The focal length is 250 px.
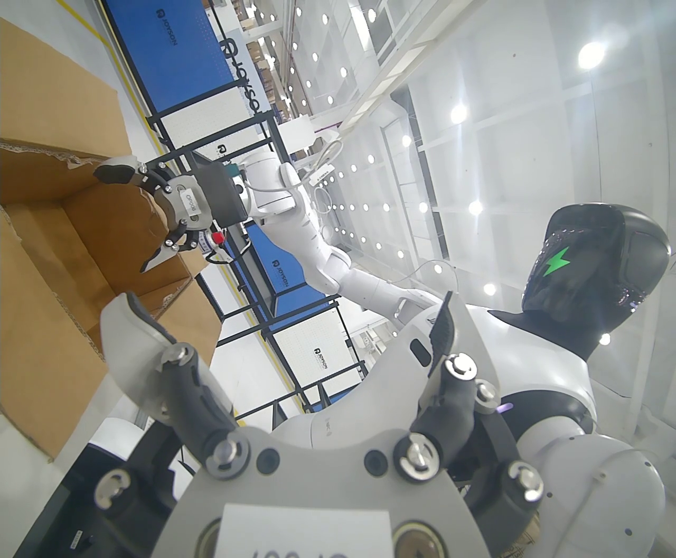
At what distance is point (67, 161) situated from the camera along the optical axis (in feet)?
0.972

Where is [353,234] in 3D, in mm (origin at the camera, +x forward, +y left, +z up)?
(7412, -902, 1423)

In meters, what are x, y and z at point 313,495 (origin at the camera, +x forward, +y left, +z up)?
(0.052, 0.002, -0.045)

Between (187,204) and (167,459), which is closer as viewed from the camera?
(167,459)

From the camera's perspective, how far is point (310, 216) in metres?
0.478

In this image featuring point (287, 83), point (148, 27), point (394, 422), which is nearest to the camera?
point (394, 422)

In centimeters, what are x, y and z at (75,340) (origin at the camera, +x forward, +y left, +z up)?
(20.8, 21.6, -5.0)

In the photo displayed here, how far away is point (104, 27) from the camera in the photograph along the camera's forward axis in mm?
2227

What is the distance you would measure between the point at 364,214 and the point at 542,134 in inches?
162.59

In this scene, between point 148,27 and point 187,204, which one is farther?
point 148,27

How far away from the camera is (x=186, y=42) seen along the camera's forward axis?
242.4 cm

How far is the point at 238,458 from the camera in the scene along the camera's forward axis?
56 mm

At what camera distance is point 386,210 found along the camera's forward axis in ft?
21.851

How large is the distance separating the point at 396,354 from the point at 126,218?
56.7cm

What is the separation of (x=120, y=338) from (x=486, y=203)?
5.882 metres

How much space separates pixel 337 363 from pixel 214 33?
4230 mm

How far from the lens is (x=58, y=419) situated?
152 mm

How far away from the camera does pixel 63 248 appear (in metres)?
0.402

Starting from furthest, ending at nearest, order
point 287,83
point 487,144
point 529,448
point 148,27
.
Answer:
1. point 287,83
2. point 487,144
3. point 148,27
4. point 529,448

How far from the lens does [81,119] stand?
300 millimetres

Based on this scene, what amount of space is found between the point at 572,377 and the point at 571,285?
0.154 meters

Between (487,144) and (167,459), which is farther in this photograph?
(487,144)

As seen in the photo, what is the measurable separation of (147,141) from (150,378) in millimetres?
3186
